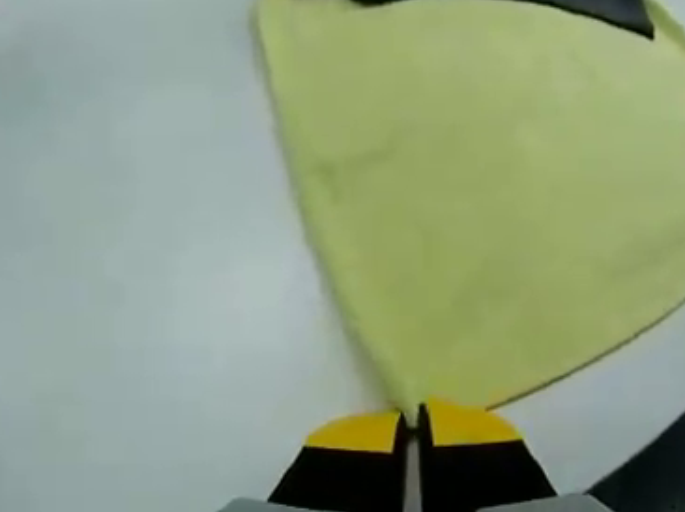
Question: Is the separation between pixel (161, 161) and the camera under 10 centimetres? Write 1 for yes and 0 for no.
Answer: 0

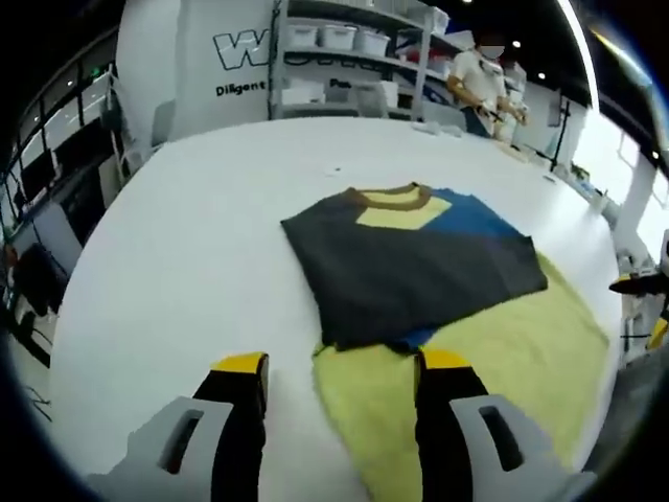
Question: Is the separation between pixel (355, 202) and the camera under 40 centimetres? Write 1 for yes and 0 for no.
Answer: 1

